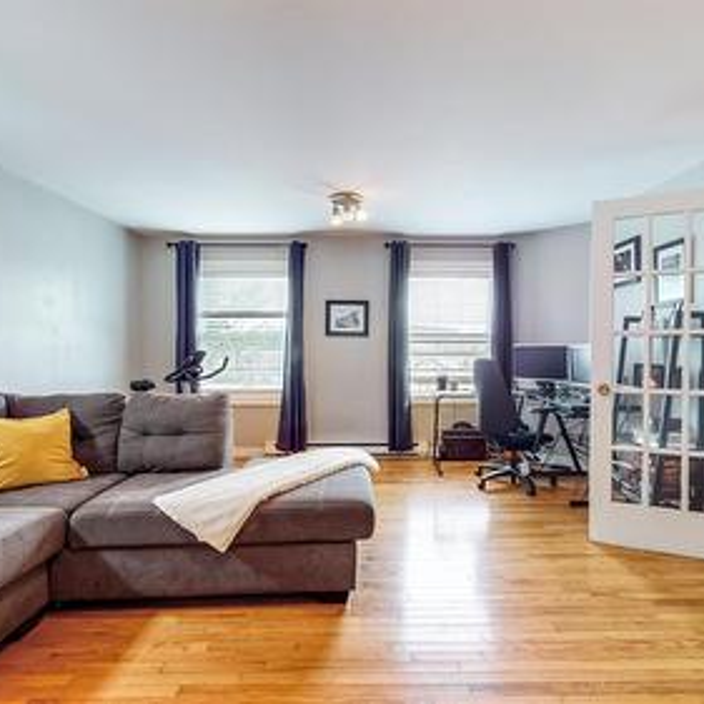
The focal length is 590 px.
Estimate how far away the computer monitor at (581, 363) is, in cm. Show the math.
Opposite edges: (580, 343), (580, 383)
Physical size ≈ 32.0 cm
Apparent size = 383 − 343 = 40 px
Distance from the camera = focal length × physical size / apparent size = 590 × 32.0 / 40 = 472.0 cm
